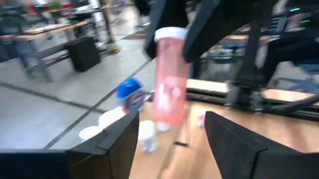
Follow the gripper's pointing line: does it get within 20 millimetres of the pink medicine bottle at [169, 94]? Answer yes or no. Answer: yes
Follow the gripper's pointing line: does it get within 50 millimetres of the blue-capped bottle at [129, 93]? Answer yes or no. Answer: no
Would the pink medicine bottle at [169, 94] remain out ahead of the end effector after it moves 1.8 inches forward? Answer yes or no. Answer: no
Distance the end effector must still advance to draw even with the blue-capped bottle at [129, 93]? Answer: roughly 272 millimetres
